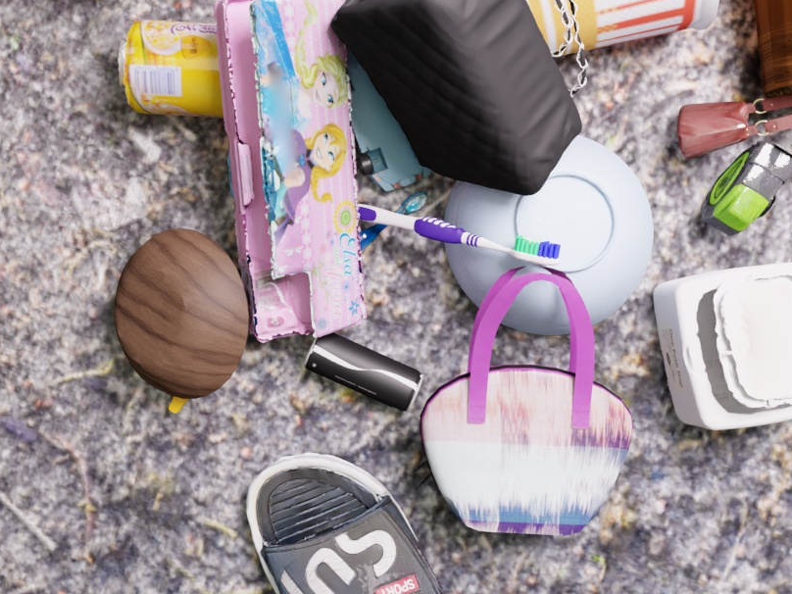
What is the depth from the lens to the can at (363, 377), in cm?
63.8
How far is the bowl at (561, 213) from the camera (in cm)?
62.2
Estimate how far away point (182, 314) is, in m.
0.600
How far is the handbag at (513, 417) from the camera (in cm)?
58.9
